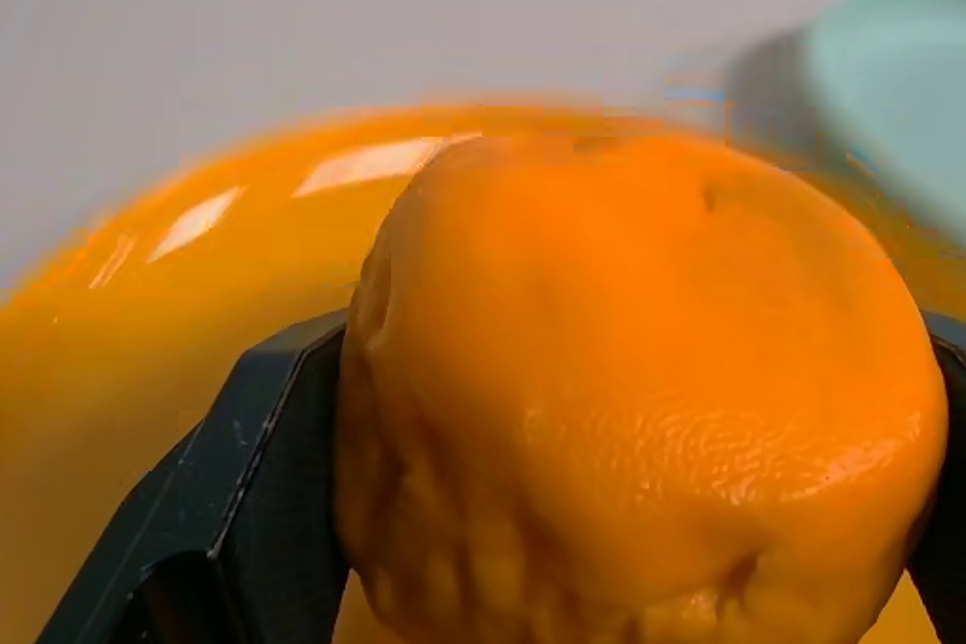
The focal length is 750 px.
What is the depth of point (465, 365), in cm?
6.5
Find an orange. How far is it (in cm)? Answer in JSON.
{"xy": [642, 424], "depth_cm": 6.1}
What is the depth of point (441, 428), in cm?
6.5
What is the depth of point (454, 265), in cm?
6.9
